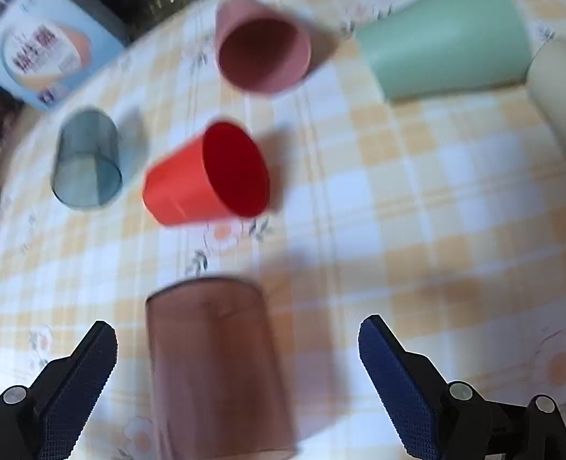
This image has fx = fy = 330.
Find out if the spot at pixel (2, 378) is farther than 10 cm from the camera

yes

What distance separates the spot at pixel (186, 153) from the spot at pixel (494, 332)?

19.7 cm

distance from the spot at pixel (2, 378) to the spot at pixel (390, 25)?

54.9 cm

